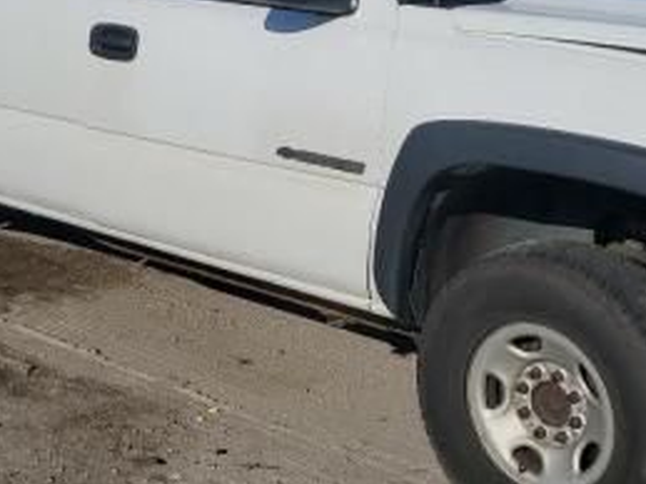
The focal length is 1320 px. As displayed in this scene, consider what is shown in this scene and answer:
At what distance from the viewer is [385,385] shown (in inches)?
197

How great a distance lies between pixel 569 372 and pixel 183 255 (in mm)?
1607

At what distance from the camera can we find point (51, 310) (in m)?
5.77

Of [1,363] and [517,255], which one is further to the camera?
[1,363]

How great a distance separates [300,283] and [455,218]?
1.94 ft

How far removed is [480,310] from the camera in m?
3.63

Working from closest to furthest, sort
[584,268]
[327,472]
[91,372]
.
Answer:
[584,268] → [327,472] → [91,372]

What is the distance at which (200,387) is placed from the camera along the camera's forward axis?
16.1ft

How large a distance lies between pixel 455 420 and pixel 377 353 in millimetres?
1618

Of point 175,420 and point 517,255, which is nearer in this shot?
point 517,255

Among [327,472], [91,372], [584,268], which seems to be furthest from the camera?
[91,372]

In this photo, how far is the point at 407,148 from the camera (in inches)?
148

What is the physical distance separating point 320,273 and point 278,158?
0.38 m

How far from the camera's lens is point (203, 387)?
4925mm

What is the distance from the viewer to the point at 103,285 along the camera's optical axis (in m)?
6.15

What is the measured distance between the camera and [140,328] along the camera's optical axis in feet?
18.3

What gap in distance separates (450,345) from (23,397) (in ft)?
5.88

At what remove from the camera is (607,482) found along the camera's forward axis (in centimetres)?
346

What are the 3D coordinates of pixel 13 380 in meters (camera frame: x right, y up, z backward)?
(-1.14, -0.51, -4.95)

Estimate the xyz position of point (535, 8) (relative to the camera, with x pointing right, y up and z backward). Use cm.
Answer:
(61, 67, -378)

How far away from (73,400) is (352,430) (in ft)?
3.32

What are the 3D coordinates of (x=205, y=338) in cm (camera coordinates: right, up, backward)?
(-48, -39, -547)

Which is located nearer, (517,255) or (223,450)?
(517,255)
